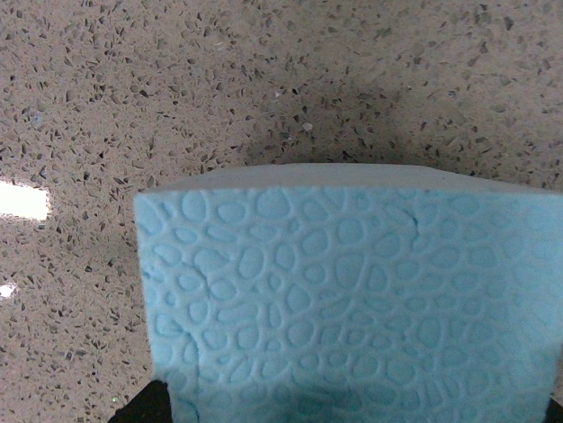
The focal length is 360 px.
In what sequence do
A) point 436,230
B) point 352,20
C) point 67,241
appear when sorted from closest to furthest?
point 436,230
point 352,20
point 67,241

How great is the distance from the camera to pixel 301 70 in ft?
0.331

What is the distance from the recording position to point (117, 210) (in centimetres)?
11.5

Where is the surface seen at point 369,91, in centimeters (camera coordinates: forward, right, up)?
(10.0, 2.5, 3.4)

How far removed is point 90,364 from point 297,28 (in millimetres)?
130

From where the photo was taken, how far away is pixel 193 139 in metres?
0.108

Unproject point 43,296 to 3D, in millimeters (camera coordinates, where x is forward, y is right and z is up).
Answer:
(122, -82, -29)

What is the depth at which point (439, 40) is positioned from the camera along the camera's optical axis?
96 mm

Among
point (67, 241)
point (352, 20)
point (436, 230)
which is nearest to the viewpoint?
point (436, 230)

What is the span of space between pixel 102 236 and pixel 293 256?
3.47 inches

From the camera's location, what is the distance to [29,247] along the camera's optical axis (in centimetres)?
11.9

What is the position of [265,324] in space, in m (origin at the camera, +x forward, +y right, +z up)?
(0.054, -0.002, -0.017)

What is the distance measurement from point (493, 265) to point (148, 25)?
10.6 cm

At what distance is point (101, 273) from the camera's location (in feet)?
0.389

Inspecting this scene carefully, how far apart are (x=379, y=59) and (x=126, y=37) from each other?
7.3 centimetres

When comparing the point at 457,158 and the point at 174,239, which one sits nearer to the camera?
the point at 174,239

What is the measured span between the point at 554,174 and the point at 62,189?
0.149 metres

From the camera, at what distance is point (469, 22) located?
0.095m

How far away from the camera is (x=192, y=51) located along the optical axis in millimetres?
103

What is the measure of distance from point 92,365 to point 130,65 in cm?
10.2

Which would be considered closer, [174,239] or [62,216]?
[174,239]

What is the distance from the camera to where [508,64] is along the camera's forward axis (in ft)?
0.316
